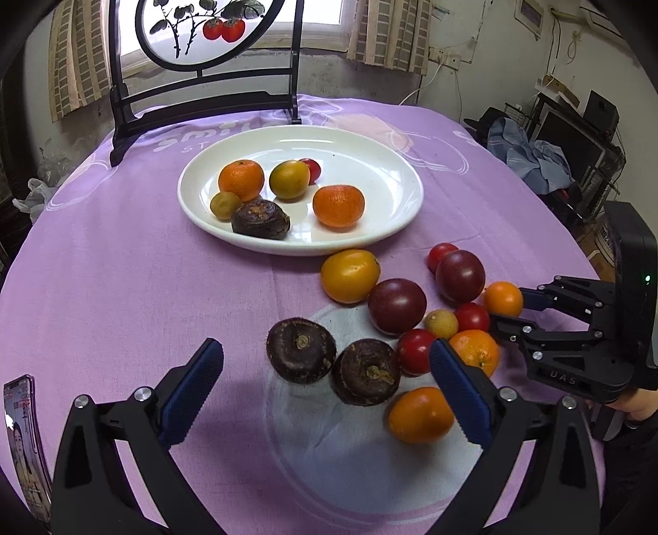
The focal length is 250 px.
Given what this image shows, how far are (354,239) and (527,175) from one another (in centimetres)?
103.7

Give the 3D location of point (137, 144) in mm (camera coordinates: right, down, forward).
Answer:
(-373, -250, 350)

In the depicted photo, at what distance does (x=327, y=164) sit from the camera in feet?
1.004

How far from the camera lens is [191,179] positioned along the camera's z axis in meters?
0.229

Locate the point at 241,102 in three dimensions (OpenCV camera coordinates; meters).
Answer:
(-0.154, -0.311, 0.372)

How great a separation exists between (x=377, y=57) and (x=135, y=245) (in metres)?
0.922

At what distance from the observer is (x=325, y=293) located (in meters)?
0.189

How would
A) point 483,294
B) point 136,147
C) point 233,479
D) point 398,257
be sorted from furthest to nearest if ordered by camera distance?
point 136,147 > point 398,257 > point 483,294 > point 233,479

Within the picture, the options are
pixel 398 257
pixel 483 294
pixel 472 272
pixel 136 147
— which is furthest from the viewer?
pixel 136 147

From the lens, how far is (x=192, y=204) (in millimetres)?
207

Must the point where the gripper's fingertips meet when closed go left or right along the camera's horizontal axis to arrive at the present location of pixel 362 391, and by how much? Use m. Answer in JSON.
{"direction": "right", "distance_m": 0.021}

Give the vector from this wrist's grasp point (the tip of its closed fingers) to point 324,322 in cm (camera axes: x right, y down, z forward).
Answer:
(0.0, 0.1, 4.4)

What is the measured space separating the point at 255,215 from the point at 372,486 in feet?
0.666

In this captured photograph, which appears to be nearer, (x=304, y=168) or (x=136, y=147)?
(x=304, y=168)

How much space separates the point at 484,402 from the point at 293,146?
1.151 ft

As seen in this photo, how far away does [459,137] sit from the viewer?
0.453 m

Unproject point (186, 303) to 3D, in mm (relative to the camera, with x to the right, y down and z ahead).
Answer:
(-104, 24, 170)

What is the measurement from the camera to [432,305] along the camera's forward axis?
192mm

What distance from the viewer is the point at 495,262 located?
9.19 inches

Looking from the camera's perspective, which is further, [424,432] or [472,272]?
[472,272]

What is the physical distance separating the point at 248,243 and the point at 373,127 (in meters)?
0.364

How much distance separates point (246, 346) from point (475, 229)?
27.8 centimetres

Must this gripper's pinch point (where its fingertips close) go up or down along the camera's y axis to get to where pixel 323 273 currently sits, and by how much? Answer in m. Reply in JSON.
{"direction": "up", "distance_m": 0.033}

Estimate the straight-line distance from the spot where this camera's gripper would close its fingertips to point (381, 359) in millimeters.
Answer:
40

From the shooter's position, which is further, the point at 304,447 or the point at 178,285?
the point at 178,285

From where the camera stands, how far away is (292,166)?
8.90 inches

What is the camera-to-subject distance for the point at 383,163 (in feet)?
0.982
